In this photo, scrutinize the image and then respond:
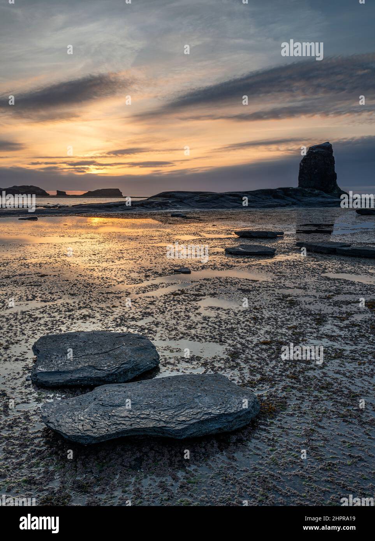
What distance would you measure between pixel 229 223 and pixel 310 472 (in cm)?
2049

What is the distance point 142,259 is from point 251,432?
7405 millimetres

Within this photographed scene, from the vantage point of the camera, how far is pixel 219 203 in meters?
45.9

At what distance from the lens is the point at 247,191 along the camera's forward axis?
58875 millimetres

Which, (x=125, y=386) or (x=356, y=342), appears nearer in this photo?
(x=125, y=386)

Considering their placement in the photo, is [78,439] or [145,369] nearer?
[78,439]

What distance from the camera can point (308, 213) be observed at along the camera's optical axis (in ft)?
111

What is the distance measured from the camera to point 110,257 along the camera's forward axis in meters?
10.0

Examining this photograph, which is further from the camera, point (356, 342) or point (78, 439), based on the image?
point (356, 342)

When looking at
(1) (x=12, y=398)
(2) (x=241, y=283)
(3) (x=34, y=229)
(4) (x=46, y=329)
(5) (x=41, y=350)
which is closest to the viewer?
(1) (x=12, y=398)

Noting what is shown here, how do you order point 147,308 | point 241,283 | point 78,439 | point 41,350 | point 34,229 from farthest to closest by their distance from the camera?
1. point 34,229
2. point 241,283
3. point 147,308
4. point 41,350
5. point 78,439

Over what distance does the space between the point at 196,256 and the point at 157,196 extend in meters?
47.6

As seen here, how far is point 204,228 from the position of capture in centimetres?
1900

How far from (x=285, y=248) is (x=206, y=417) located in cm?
953

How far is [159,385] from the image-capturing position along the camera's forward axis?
3.04 meters

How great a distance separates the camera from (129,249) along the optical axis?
38.0 ft

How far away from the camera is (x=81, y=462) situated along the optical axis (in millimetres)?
2346

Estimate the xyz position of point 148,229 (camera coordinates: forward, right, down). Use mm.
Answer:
(18734, -1990, -2100)

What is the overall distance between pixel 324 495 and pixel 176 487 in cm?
86

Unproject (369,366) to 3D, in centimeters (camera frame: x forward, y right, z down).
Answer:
(365, 181, 96)

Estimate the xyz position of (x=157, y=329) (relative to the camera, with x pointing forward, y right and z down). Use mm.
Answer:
(4664, -382, 756)

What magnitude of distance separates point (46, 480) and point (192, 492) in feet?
2.90

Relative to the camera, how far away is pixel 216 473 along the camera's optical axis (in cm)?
227
